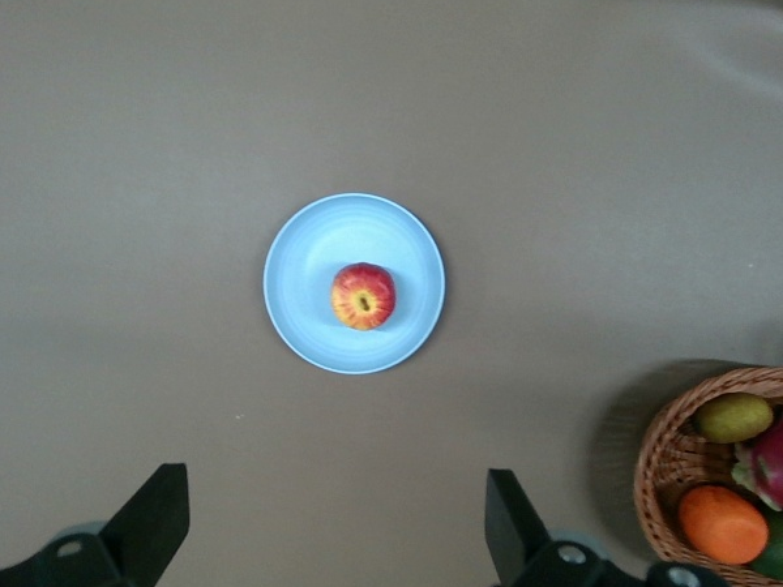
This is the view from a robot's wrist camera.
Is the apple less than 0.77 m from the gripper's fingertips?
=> Yes
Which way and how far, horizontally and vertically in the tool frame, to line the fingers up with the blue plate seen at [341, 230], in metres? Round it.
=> 0.02 m left, 0.11 m up
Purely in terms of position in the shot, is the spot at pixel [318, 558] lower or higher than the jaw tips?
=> Lower
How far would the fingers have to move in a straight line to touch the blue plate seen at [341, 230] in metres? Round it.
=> 0.43 m
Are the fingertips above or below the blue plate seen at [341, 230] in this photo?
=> Below
